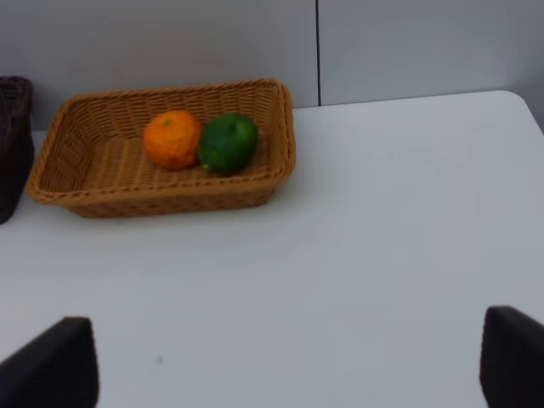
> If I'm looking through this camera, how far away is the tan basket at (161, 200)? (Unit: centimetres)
About 57.5 centimetres from the camera.
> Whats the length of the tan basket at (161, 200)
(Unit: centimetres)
Looks like 29.5 centimetres.
